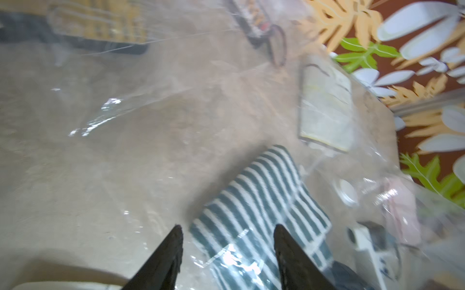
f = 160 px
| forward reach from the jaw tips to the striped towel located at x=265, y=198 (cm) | 11.2 |
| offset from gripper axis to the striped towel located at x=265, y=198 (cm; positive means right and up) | (5.0, -8.5) |
